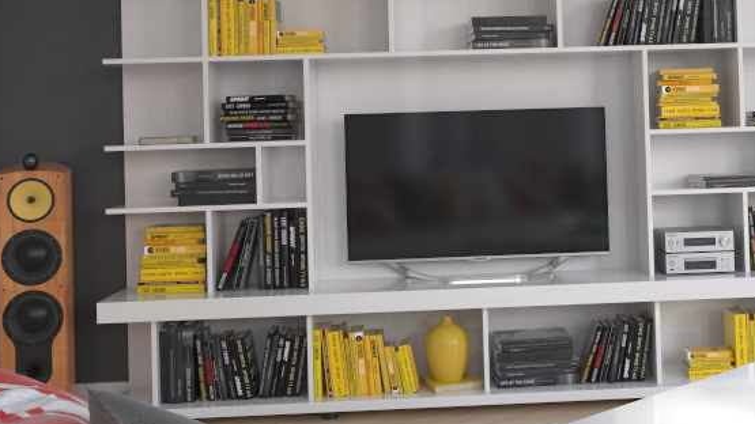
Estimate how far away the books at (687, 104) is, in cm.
516.7
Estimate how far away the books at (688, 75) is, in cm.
516.5
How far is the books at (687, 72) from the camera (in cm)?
518.8
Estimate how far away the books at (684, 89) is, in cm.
516.5
